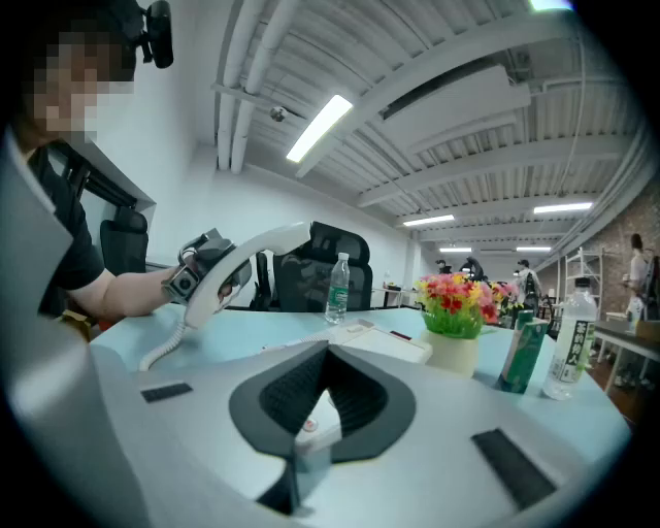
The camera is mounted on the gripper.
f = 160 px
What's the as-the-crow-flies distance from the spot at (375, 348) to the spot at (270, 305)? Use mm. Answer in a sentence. They're about 1124 mm apart.
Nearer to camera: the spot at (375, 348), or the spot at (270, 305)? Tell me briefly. The spot at (375, 348), by the look of it.
